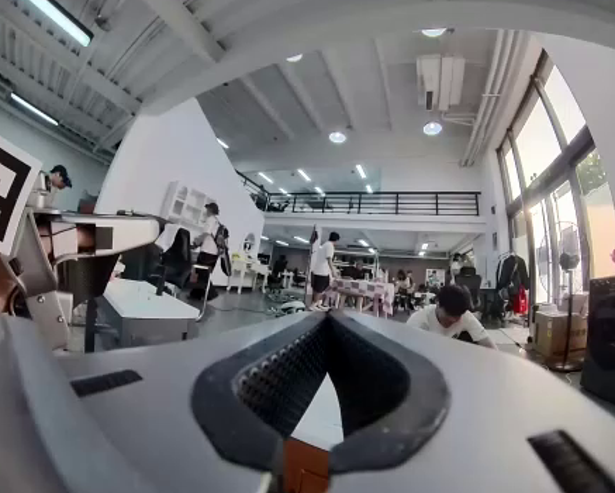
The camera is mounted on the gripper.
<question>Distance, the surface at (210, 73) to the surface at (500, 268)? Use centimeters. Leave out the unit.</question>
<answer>563.5</answer>
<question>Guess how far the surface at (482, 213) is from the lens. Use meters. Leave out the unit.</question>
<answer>4.960</answer>
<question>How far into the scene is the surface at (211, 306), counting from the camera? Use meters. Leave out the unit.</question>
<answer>3.092</answer>
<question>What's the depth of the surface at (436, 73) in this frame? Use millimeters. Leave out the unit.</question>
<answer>3081</answer>
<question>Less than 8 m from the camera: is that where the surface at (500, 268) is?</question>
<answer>yes</answer>
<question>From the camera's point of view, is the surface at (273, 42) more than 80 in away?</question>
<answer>no</answer>
